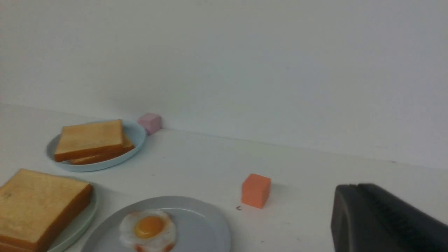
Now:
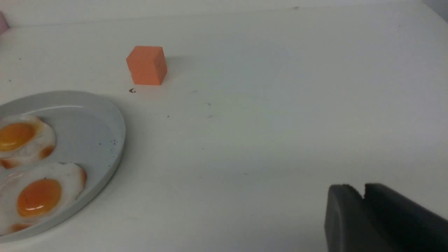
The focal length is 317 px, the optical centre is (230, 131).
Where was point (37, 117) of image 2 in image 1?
[168, 214]
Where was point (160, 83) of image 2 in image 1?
[261, 207]
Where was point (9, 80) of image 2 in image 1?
[152, 174]
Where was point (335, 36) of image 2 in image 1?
[429, 200]
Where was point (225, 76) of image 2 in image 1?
[318, 215]
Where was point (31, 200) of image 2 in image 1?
out of view
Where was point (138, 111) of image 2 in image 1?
[240, 230]
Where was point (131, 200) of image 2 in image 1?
out of view
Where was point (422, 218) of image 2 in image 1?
on the gripper
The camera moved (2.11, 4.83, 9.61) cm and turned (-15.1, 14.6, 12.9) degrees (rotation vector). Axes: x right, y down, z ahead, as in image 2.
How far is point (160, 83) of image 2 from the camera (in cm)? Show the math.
Match in image 1: (261, 207)
Lens distortion: small
With the camera's turn undone = (261, 207) rotated by (15.1, -14.6, -12.9) degrees = (187, 123)
Disparity in y = 123 - 83 = 40 px
Pixels from centre = 123 - 131 = -8 px
Depth = (focal length × move down - pixels from centre × move ahead) / disparity = (317 × 4.83 - (-8) × 9.61) / 40 = (1531.11 - (-76.88)) / 40 = 1607.99 / 40 = 40.2 cm
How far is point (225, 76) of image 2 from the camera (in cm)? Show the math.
Match in image 1: (318, 215)
Lens distortion: small
With the camera's turn undone = (318, 215) rotated by (15.1, -14.6, -12.9) degrees = (240, 117)
Disparity in y = 117 - 76 = 41 px
Pixels from centre = 117 - 131 = -14 px
Depth = (focal length × move down - pixels from centre × move ahead) / disparity = (317 × 4.83 - (-14) × 9.61) / 41 = (1531.11 - (-134.54)) / 41 = 1665.65 / 41 = 40.6 cm
